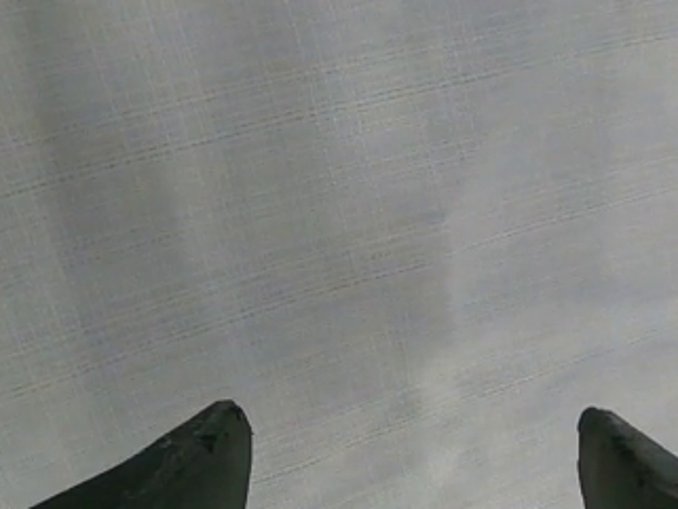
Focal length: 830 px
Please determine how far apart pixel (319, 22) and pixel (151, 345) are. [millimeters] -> Around 75 mm.
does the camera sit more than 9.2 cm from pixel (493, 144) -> Yes
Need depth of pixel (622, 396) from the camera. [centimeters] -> 21.1 cm or so.
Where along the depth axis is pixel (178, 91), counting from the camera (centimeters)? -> Its depth is about 16.9 cm.
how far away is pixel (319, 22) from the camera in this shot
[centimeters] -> 17.4 cm from the camera.
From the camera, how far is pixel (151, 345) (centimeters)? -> That's 17.5 cm.
